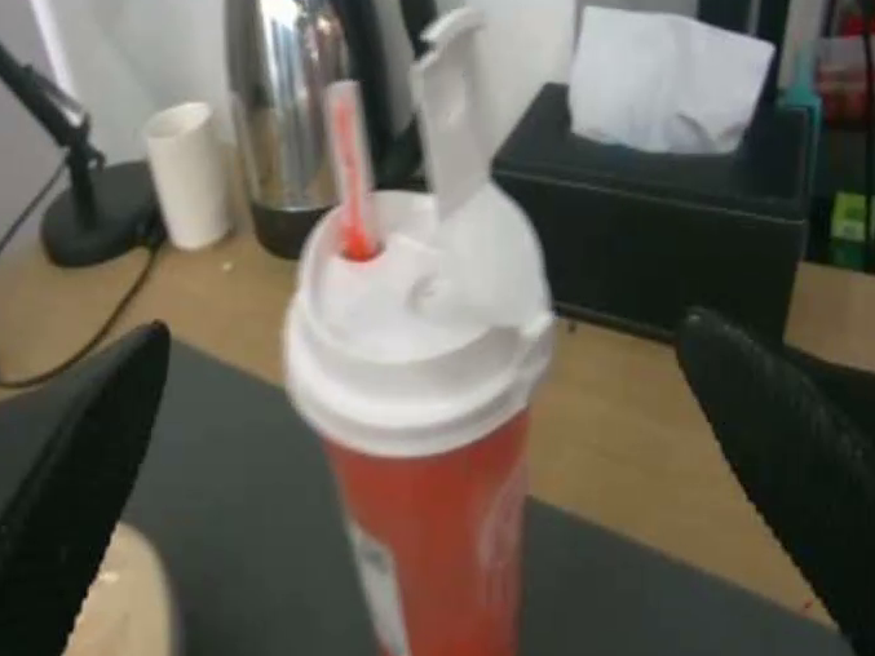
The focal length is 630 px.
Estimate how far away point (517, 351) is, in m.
0.183
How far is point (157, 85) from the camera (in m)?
0.896
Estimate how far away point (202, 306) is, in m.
0.577
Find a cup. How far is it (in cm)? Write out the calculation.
Pixel: (181, 136)
Opposite edges: (154, 185), (223, 168)
Span in pixels = sqrt((223 - 154)^2 + (185 - 168)^2) = 71 px
Actual span ≈ 6.8 cm
Distance from the camera = focal length * actual span / span in pixels = 630 * 6.8 / 71 = 60.3 cm
